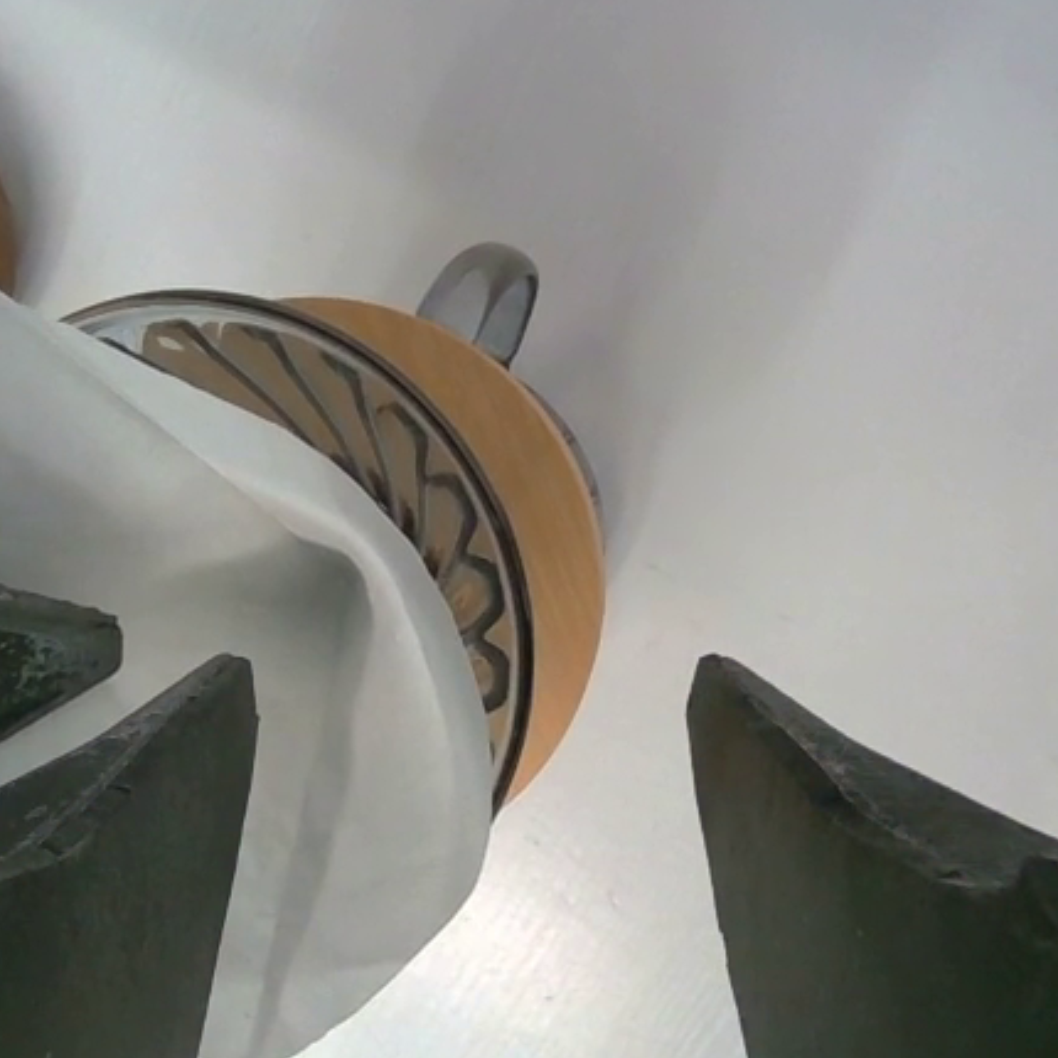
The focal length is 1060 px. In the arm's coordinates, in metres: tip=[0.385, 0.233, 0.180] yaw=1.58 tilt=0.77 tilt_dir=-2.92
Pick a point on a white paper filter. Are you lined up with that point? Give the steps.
White paper filter: at (35, 468)
Going straight down, the gripper lands at: (472, 676)
Gap right in the image ≈ -0.066 m
Gap up in the image ≈ 0.029 m
Image right, in the arm's axes = (cos(yaw), sin(yaw)) = (cos(1.58), sin(1.58)) = (-0.009, 1.000)
Image up, in the arm's axes = (-sin(yaw), cos(yaw)) = (-1.000, -0.009)
Move = gap right × image right + gap up × image up = -0.066 × (-0.009, 1.000) + 0.029 × (-1.000, -0.009) = (-0.028, -0.066) m
New position = tip + move = (0.385, 0.233) + (-0.028, -0.066) = (0.357, 0.167) m
Distance to move = √((-0.028)² + (-0.066)²) = 0.072 m
Lined up (within 0.02 m)? 0.072 ≥ 0.02, so no
